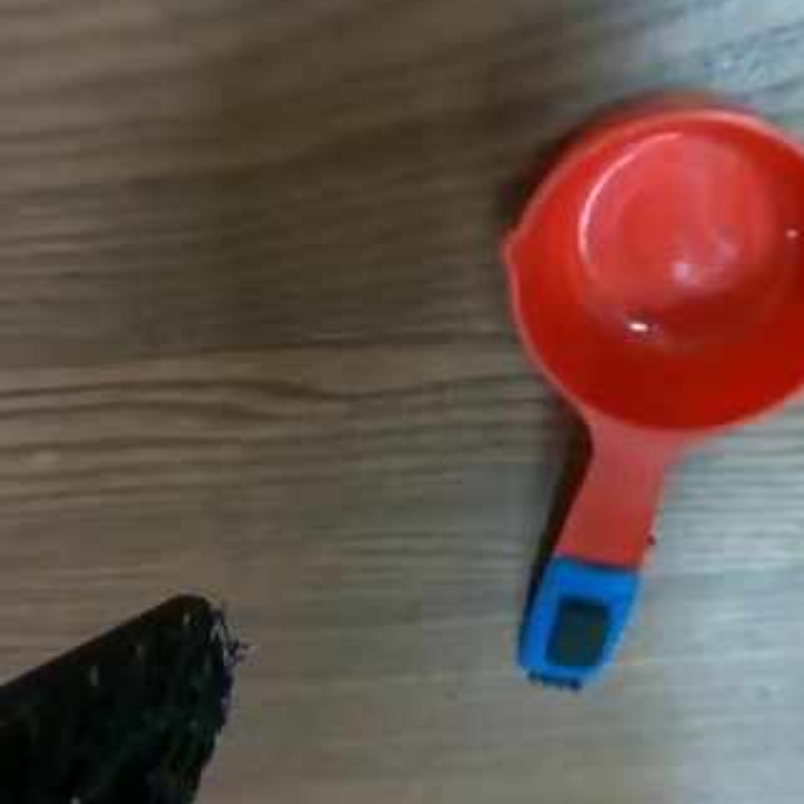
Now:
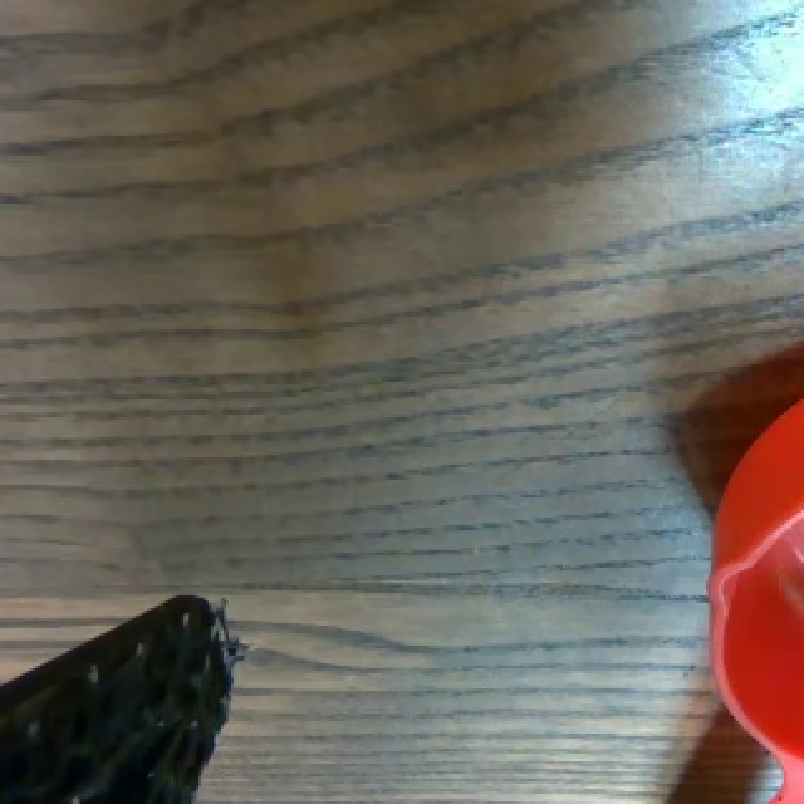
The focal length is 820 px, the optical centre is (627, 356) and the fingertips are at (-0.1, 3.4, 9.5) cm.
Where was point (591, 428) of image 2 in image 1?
[447, 201]
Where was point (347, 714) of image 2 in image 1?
[289, 458]
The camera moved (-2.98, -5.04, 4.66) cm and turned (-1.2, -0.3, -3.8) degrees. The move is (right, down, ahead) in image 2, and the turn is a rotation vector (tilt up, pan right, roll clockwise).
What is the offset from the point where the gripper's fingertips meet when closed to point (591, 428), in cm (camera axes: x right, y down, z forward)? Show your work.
In image 1: (447, 201)
Lens distortion: small
Without the rotation = (447, 201) rotated by (1.2, 0.3, 3.8) degrees = (462, 172)
Disparity in y = 172 - 428 = -256 px
Pixels from centre = 172 - 356 = -184 px
Depth = (focal length × move down - pixels from centre × move ahead) / disparity = (820 × (-5.04) - (-184) × 4.66) / (-256) = (-4132.8 - (-857.44)) / (-256) = -3275.36 / (-256) = 12.8 cm
Right of the camera = (x - centre x) × depth / focal length = (591 - 627) × 12.8 / 820 = -0.6 cm
Down from the camera = (y - centre y) × depth / focal length = (428 - 356) × 12.8 / 820 = 1.1 cm
Offset = (right, down, depth) - fingertips = (-0.6, 1.1, 12.8) - (-0.1, 3.4, 9.5) = (-0.5, -2.3, 3.3) cm
If I closed now, would that point be between the fingertips? no
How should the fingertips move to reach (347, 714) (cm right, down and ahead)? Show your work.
In image 1: (289, 458)
Lens distortion: small
Without the rotation = (289, 458) rotated by (1.2, 0.3, 3.8) degrees = (289, 418)
Disparity in y = 418 - 714 = -296 px
Pixels from centre = 418 - 356 = 62 px
Depth = (focal length × move down - pixels from centre × move ahead) / disparity = (820 × (-5.04) - 62 × 4.66) / (-296) = (-4132.8 - 288.92) / (-296) = -4421.72 / (-296) = 14.9 cm
Right of the camera = (x - centre x) × depth / focal length = (347 - 627) × 14.9 / 820 = -5.1 cm
Down from the camera = (y - centre y) × depth / focal length = (714 - 356) × 14.9 / 820 = 6.5 cm
Offset = (right, down, depth) - fingertips = (-5.1, 6.5, 14.9) - (-0.1, 3.4, 9.5) = (-5.0, 3.1, 5.4) cm
If I closed now, would that point be between the fingertips? no
